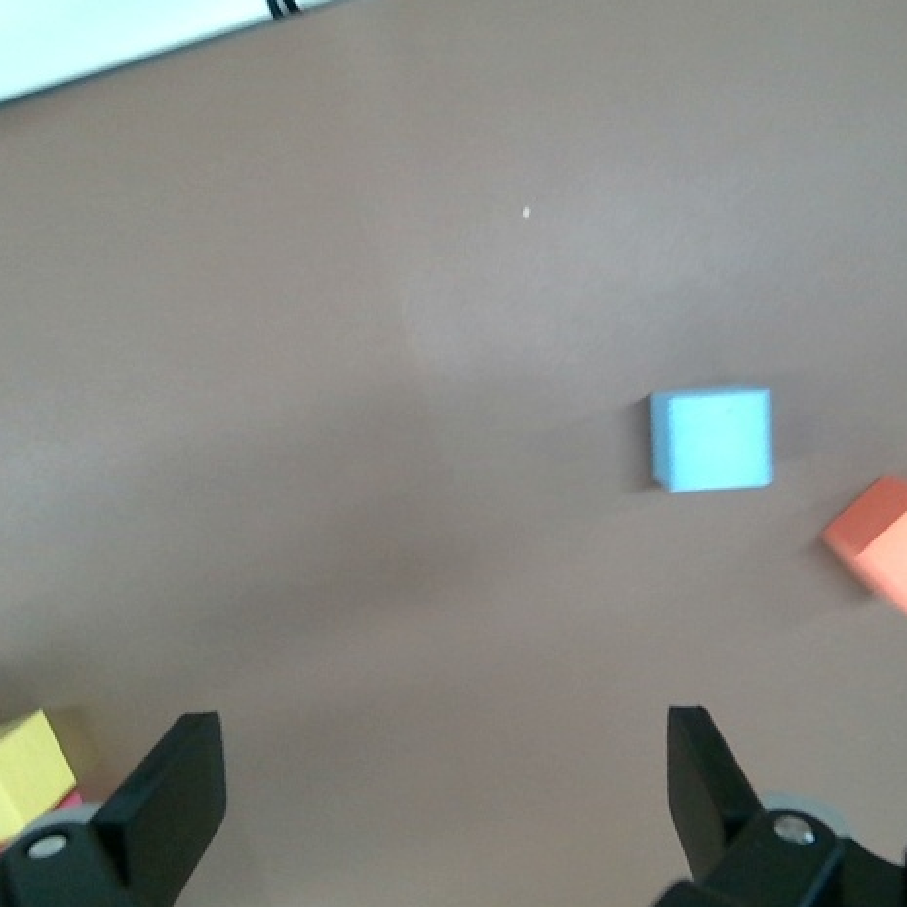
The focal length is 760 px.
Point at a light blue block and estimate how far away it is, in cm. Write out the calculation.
Pixel: (710, 433)
Edges: (710, 391), (714, 488)
Size in pixels = sqrt((714 - 710)**2 + (488 - 391)**2) = 97 px
Real size ~ 6.1 cm
Distance = focal length * real size / size in pixels = 760 * 6.1 / 97 = 47.8 cm
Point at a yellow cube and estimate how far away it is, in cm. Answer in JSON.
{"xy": [4, 775], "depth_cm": 49.0}
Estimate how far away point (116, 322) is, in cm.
51.1
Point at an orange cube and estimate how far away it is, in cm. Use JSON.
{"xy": [902, 537], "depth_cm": 47.7}
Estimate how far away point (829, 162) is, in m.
0.501
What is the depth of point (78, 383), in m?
0.517
